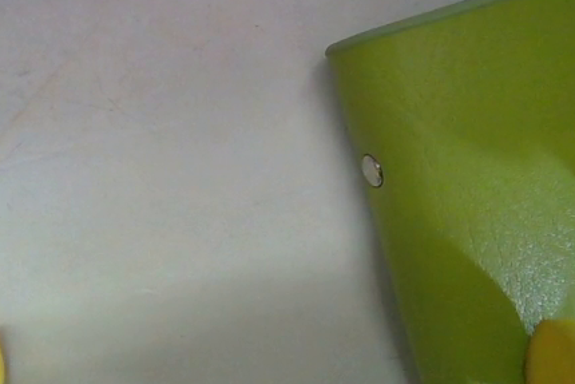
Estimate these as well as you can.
> find the forward offset of the card holder near (519, 181) from the fingertips along the approach axis
About 0.8 cm, forward only.
> I'm the arm. In my wrist camera, how far is the card holder near (519, 181) above or below where I'm pointing?
About 3.0 cm up.
> Tell me which way, left or right, the TCP should go for the card holder near (519, 181).
Should be right.
